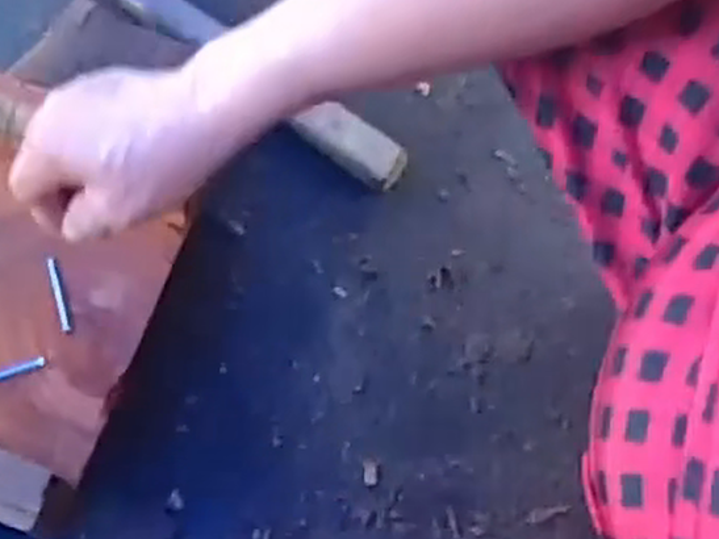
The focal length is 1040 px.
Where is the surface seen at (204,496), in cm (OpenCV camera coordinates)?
(-9.9, 14.4, 64.8)

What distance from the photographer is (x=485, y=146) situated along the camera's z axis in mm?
752

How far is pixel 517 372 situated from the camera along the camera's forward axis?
70.1 centimetres

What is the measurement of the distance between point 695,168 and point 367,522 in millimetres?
333

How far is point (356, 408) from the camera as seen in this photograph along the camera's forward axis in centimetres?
68.3

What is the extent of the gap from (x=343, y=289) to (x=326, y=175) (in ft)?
0.270

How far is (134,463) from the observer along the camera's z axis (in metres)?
0.642

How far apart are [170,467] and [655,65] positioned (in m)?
0.385

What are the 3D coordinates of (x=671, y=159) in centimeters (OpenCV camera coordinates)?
(12.3, -4.3, 43.0)

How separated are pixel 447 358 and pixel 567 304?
9.1cm

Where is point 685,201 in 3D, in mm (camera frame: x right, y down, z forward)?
(129, -26, 430)

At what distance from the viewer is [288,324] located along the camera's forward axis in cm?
69.8

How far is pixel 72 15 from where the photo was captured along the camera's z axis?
700 mm

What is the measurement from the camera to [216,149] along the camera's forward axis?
440mm

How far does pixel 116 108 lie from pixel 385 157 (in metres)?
0.301

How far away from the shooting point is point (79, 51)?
699mm

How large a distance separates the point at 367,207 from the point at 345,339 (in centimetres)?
9.8

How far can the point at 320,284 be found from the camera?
712mm
